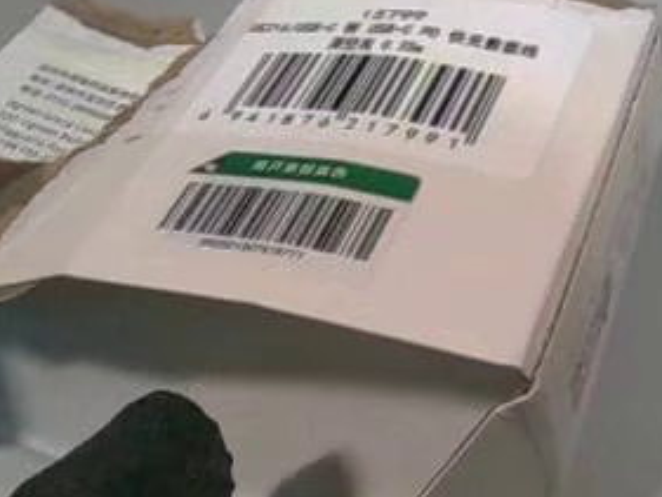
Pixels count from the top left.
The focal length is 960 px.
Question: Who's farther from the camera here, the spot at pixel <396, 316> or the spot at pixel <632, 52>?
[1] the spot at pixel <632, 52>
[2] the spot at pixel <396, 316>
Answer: 1

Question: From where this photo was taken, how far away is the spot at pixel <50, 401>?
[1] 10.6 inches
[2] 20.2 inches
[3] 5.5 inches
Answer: 3

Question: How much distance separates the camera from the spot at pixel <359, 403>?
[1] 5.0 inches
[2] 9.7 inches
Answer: 1

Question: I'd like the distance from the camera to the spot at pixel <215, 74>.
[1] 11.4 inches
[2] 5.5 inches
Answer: 2

